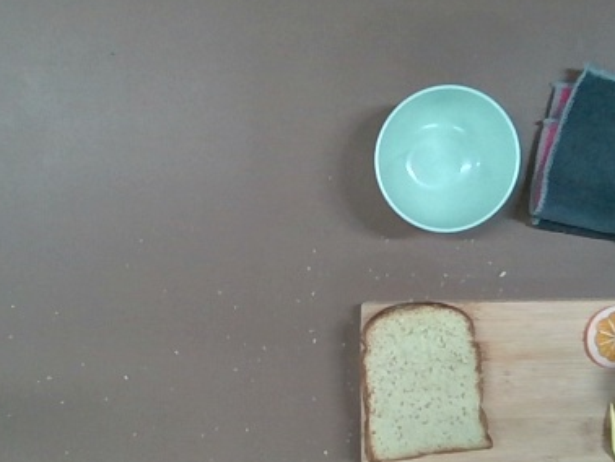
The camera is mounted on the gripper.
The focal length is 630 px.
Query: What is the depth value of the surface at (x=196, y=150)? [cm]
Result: Approximately 58 cm.
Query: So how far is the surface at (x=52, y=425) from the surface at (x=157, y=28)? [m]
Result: Approximately 0.39 m.
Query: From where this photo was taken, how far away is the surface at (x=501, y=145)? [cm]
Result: Approximately 53 cm.
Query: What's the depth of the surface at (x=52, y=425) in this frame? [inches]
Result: Approximately 23 in.
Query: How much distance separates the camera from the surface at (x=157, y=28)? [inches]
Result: Approximately 23 in.
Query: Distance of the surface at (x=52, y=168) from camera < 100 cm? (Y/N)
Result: Y.
